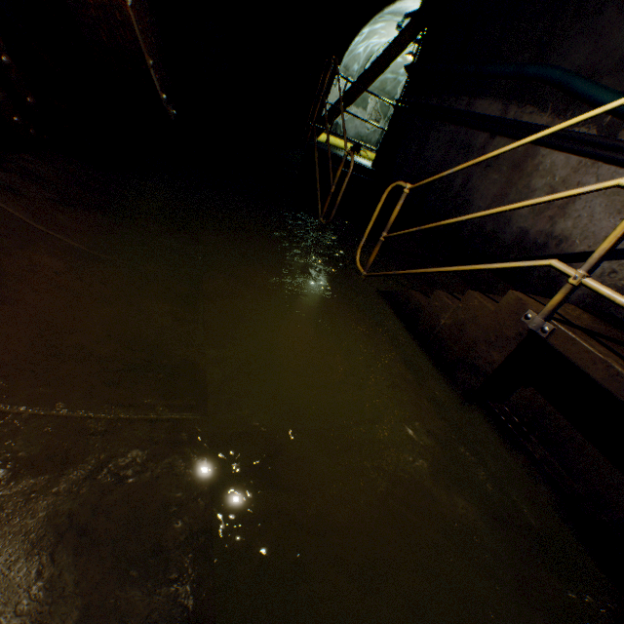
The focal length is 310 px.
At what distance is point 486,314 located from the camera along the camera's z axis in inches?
83.4

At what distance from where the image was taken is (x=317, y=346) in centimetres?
246

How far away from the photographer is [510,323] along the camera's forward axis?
1.96 metres

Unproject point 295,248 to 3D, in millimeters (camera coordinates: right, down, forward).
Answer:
(-206, -818, 3996)

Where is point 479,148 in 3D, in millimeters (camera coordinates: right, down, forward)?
(2123, -2073, 3961)

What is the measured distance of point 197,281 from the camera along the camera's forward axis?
238 centimetres

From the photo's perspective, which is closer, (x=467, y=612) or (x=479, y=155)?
(x=467, y=612)

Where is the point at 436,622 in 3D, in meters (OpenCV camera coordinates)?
(0.50, 1.25, 1.26)

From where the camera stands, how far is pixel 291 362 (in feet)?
7.24

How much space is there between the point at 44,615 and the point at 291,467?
3.15 feet

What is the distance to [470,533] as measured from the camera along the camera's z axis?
1.63 meters

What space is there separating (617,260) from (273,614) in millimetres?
3445

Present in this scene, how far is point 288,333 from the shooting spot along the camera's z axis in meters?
2.46

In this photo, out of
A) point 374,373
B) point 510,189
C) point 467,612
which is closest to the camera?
point 467,612

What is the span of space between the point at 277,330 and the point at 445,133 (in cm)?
406

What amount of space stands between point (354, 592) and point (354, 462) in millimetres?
564

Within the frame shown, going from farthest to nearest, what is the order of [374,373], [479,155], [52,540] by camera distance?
[479,155], [374,373], [52,540]

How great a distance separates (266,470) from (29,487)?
88 cm

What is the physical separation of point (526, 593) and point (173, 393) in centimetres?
194

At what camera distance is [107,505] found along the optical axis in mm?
1066

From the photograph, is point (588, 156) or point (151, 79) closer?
point (151, 79)

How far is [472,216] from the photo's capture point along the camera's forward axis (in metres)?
2.27
